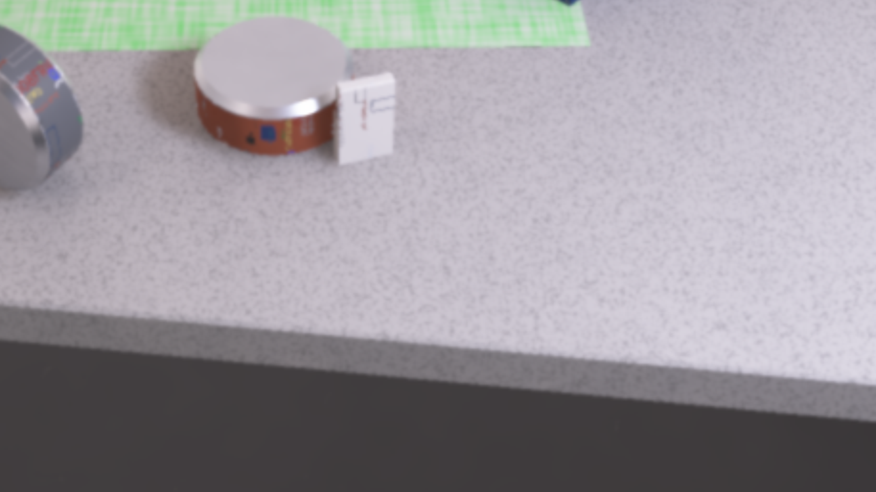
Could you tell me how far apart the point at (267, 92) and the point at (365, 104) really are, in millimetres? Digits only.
52
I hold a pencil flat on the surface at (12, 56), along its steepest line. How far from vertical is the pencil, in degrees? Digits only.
69
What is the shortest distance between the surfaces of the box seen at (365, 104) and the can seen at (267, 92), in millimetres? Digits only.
8
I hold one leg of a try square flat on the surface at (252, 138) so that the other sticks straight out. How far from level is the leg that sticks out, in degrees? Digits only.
0
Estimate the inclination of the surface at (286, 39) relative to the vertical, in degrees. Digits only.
90
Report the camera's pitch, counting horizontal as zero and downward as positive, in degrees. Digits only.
45
